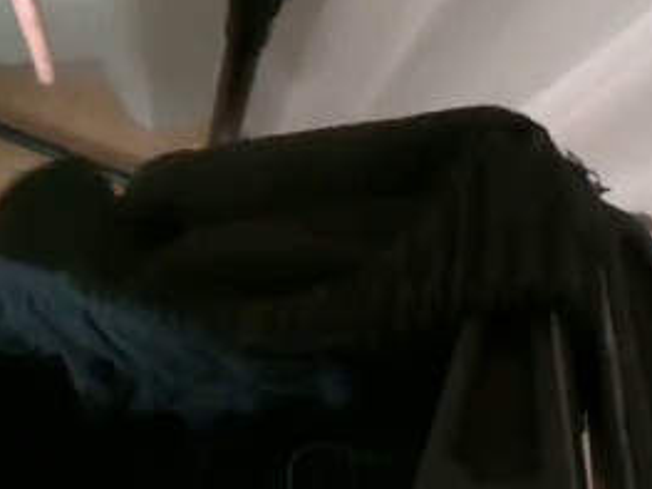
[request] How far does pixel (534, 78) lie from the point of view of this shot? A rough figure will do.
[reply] I'd estimate 791 mm.
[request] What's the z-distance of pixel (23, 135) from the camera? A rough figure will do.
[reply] Close to 1226 mm.
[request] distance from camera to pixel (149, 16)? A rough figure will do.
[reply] Around 976 mm.
